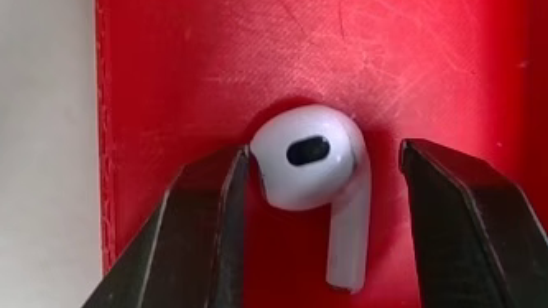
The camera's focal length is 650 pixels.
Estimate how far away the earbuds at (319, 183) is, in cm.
11.2
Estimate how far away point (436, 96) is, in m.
0.117
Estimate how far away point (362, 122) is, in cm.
11.5
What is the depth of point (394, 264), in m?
0.115
